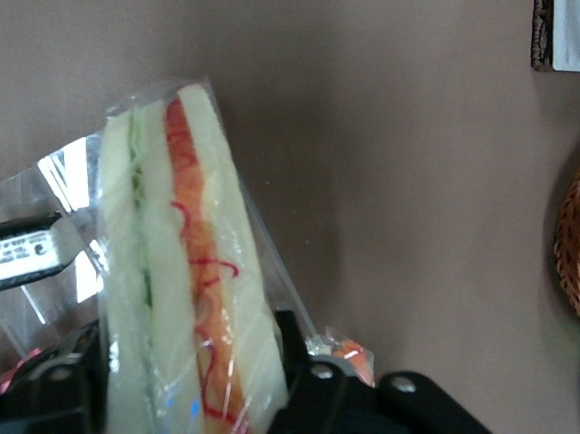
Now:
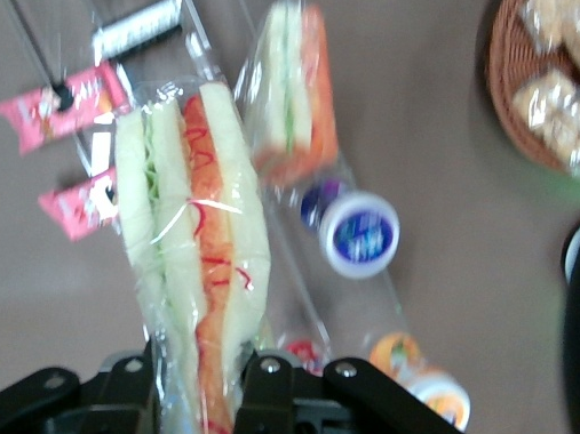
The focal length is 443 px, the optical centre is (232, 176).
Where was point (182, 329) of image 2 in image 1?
moved
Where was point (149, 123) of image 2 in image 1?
moved
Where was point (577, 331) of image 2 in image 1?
out of view
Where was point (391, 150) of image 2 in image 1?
[444, 380]
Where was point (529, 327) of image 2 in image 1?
out of view
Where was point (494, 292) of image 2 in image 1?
out of view
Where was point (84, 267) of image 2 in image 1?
out of view
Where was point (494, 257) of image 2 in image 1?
out of view
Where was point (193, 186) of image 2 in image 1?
moved
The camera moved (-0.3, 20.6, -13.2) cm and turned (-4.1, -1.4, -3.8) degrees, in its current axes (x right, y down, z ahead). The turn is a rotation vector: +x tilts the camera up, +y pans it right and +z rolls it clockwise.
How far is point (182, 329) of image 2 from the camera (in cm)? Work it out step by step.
In image 1: it moved, so can't triangulate
Estimated depth ≈ 12.6 cm
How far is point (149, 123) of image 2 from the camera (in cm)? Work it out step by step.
In image 1: it moved, so can't triangulate
Estimated depth ≈ 17.2 cm
